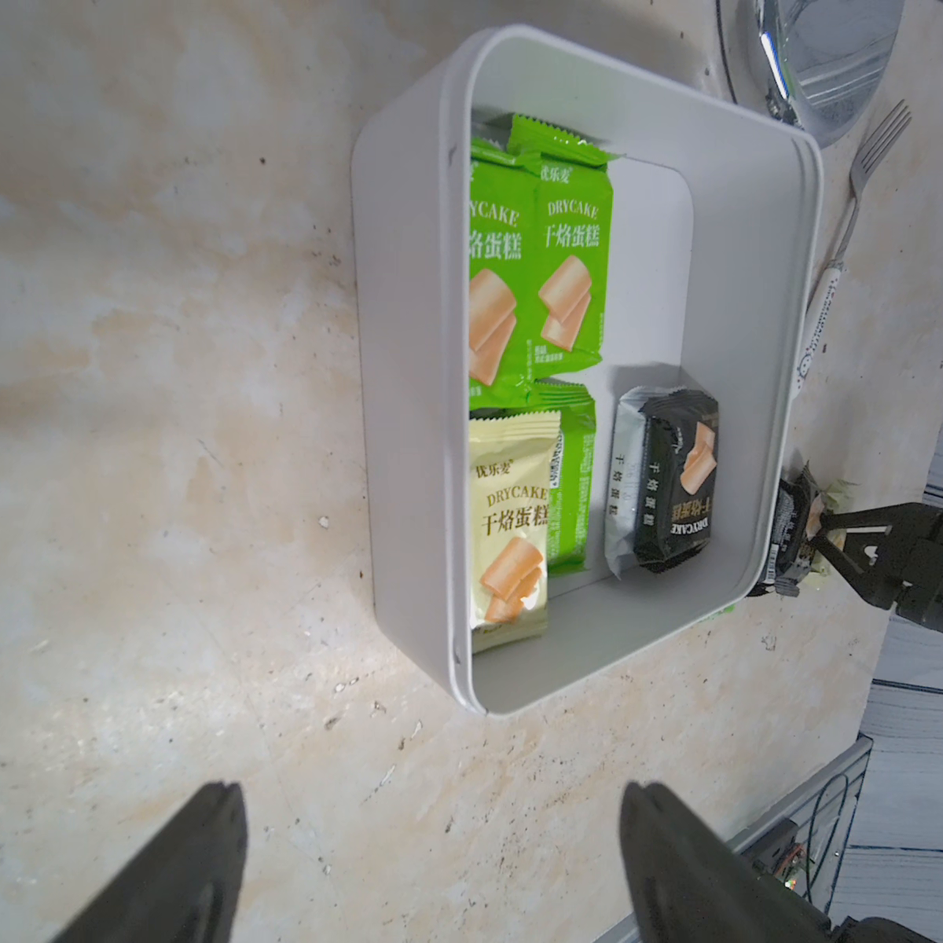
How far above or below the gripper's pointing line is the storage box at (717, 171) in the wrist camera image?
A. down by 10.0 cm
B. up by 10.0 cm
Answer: B. up by 10.0 cm
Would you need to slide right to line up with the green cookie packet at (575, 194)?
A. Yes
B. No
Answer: A. Yes
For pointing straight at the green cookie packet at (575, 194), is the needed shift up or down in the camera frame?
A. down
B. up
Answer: B. up
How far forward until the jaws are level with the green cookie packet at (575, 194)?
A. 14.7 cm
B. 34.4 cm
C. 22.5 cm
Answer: A. 14.7 cm
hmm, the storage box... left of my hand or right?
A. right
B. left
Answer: A. right
